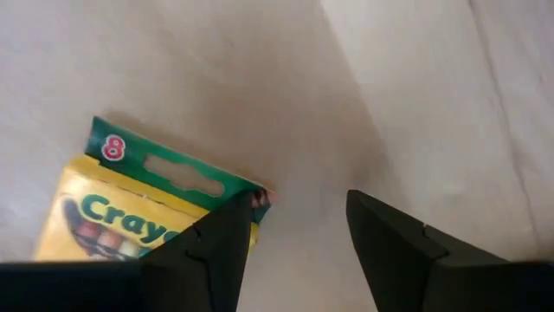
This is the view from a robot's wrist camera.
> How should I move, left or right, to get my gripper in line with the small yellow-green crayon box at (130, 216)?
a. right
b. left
b
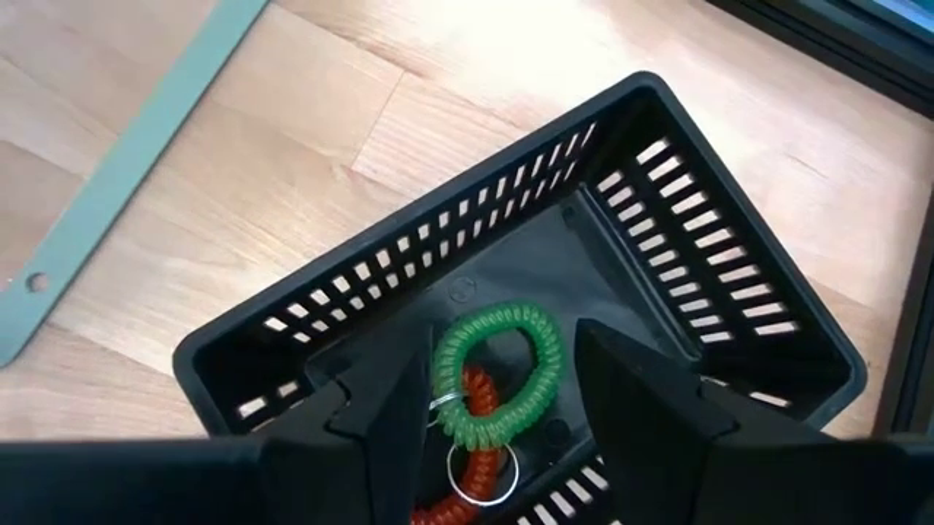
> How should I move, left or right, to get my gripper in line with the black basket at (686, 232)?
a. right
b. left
a
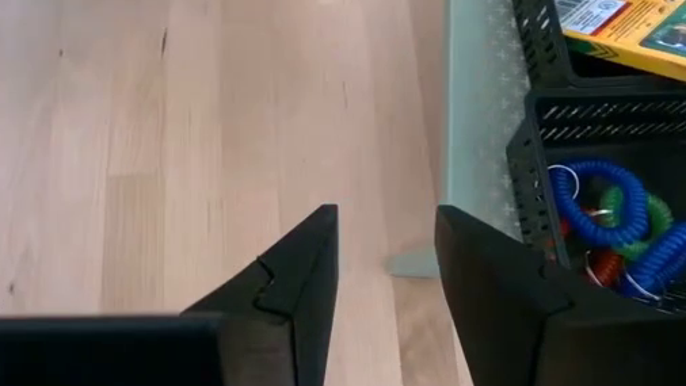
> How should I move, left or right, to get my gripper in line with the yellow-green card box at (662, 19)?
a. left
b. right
b
